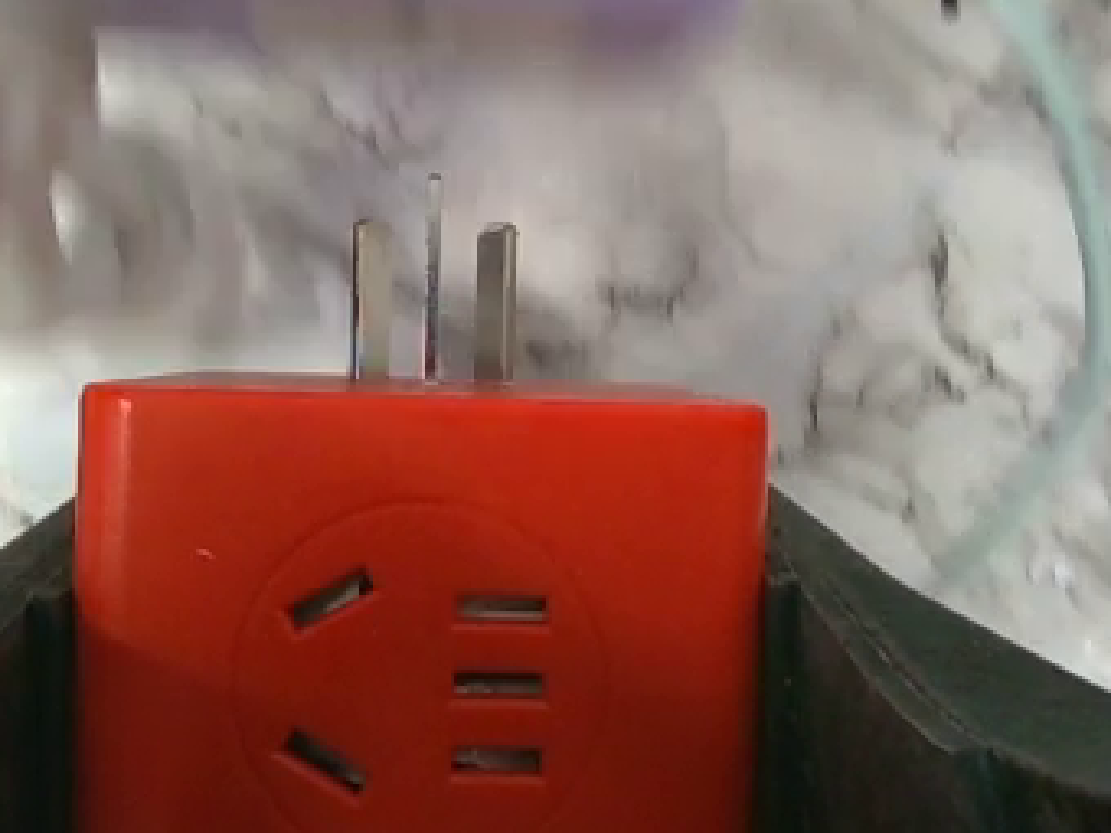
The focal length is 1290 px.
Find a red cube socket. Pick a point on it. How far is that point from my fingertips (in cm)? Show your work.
Where the fingertips would meet: pixel (433, 503), depth ~ 14.9 cm
Red cube socket: pixel (423, 635), depth ~ 10.6 cm
Ahead = object depth - fingertip depth = 10.6 - 14.9 = -4.3 cm
Right of the fingertips ~ 0.1 cm
Down from the fingertips ~ 0.5 cm
Distance = sqrt(ahead**2 + right**2 + down**2) = sqrt((-4.3)**2 + 0.1**2 + 0.5**2) = 4.3 cm
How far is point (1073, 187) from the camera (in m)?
0.204
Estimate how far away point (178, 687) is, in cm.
10.5
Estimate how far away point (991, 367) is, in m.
0.215
